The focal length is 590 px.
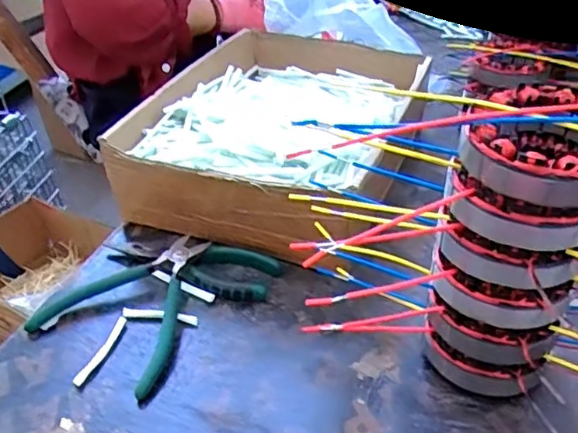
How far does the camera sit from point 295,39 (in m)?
0.73

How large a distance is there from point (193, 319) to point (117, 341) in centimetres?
6.0

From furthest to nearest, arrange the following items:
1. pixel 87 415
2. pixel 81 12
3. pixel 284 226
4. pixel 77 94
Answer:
pixel 77 94
pixel 81 12
pixel 284 226
pixel 87 415

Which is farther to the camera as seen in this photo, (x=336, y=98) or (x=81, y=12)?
(x=81, y=12)

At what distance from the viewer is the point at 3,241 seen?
1.04 meters

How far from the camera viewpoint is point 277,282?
0.49m

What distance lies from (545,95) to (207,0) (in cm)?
70.5

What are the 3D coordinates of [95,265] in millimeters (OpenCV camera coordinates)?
(-172, 44, 523)

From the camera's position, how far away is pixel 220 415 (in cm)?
40.1

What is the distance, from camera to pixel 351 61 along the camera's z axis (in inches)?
28.82

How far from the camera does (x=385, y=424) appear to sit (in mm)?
392

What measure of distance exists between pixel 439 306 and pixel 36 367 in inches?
11.55

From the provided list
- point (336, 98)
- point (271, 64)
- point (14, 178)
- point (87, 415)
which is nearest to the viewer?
point (87, 415)

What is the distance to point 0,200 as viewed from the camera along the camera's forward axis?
1188 millimetres

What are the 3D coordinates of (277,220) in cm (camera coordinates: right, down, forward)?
(-0.9, 0.3, 47.6)

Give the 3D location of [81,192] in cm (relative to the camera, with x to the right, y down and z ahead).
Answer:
(-50.1, -5.7, 142.2)

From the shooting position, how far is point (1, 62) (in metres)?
1.63

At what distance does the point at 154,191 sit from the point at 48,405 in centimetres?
20.0

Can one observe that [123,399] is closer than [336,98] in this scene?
Yes

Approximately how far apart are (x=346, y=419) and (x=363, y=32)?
47.0cm

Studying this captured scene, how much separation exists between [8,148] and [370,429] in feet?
3.41

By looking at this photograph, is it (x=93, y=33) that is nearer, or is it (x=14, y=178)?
(x=93, y=33)

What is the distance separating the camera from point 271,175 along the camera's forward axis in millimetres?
497
